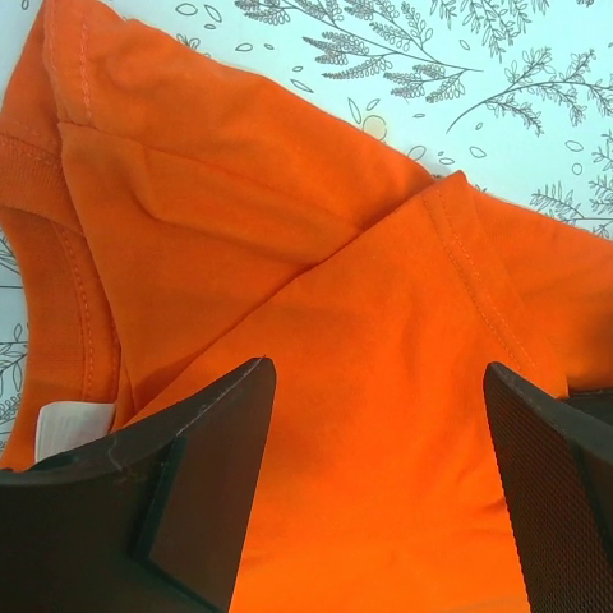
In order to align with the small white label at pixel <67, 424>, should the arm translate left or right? Left.
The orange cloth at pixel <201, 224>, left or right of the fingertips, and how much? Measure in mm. Left 62 millimetres.
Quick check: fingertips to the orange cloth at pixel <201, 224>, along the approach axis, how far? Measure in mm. 54 millimetres.
